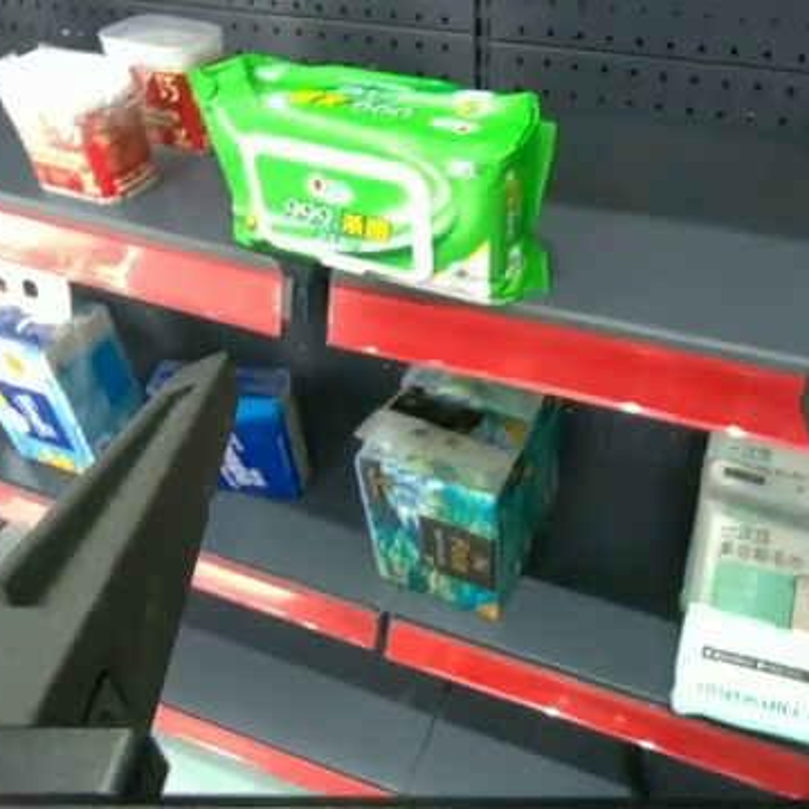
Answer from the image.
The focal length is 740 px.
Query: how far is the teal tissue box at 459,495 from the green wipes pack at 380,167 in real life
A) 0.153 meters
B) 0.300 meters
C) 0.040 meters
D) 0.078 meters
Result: B
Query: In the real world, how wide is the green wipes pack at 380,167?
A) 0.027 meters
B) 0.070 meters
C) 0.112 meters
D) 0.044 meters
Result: C
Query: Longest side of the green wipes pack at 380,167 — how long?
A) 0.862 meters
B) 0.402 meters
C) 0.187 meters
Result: C
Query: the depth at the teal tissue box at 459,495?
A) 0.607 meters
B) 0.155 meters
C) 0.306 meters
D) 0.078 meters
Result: A
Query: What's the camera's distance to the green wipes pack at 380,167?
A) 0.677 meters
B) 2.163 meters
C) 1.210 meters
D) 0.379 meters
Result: D
